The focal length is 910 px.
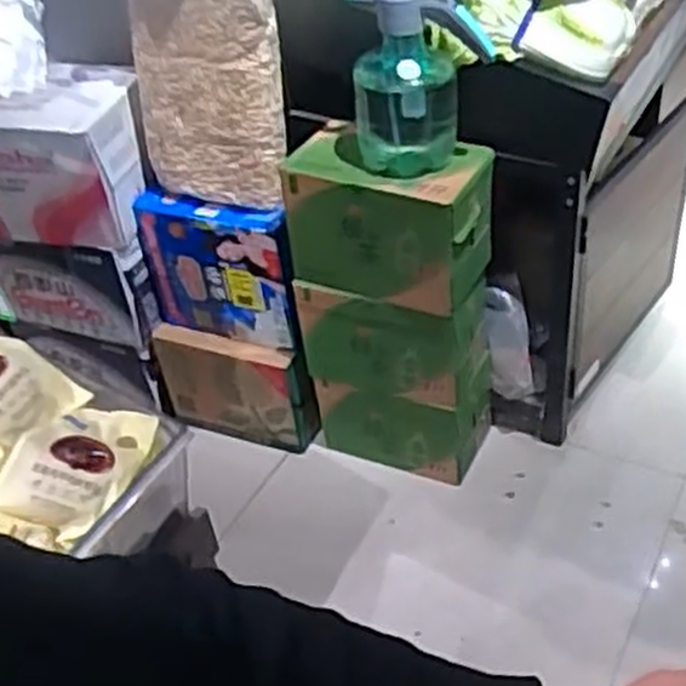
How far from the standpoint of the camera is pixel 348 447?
1.928 meters

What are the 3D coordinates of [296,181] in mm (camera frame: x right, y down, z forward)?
(-72, -267, 1582)

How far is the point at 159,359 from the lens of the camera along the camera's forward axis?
2.000 metres

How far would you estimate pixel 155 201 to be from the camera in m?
1.829

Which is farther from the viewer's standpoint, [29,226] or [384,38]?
[29,226]

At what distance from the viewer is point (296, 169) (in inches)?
61.46

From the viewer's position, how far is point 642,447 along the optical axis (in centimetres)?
184.0

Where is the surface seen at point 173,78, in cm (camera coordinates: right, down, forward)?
(-28.6, -45.8, 169.7)

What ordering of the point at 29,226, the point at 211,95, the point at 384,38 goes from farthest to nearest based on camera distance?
the point at 29,226
the point at 211,95
the point at 384,38

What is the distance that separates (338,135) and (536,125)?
1.206ft

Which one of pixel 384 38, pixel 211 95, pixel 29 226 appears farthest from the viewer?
pixel 29 226

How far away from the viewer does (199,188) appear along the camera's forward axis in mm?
1795

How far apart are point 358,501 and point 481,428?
30.1 centimetres

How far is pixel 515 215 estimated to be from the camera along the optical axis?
5.596ft

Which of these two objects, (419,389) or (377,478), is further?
(377,478)

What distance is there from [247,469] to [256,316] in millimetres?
364

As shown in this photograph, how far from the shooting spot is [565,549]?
1691mm

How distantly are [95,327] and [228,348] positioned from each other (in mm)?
297

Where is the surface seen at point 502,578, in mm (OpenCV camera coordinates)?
(308, 457, 1720)

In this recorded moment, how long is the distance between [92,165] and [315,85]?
0.430 metres

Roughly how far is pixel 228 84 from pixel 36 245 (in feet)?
1.693

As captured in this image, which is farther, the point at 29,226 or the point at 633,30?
the point at 29,226

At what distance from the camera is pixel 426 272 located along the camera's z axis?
5.014ft
